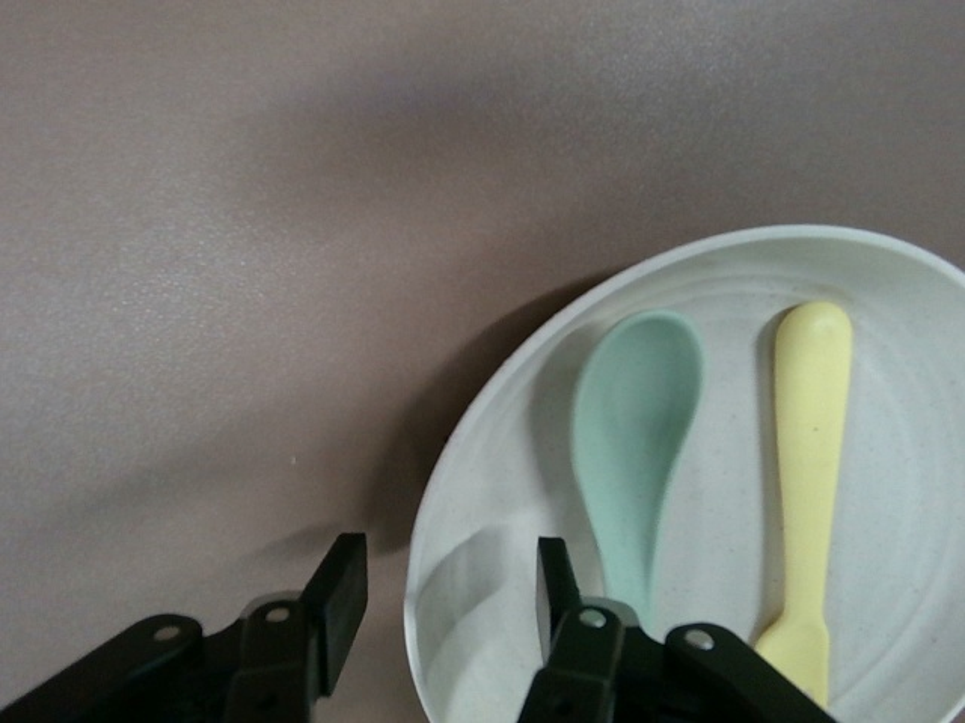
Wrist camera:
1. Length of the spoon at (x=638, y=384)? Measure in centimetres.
Somewhere around 7.5 cm.
